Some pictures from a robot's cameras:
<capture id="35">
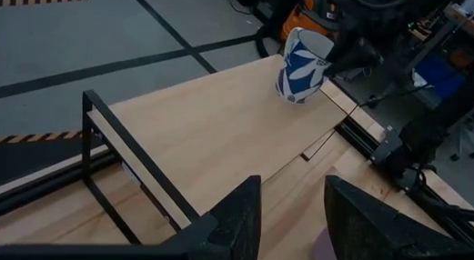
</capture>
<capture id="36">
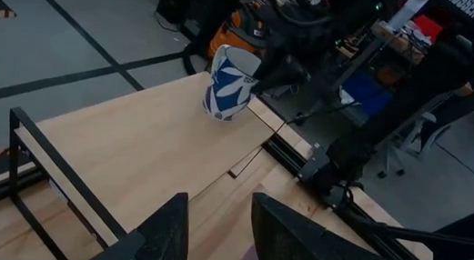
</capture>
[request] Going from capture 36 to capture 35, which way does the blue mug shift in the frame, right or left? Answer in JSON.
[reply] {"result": "right"}
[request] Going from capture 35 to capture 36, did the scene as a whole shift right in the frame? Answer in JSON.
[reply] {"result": "no"}
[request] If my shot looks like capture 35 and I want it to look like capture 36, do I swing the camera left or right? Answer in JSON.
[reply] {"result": "right"}
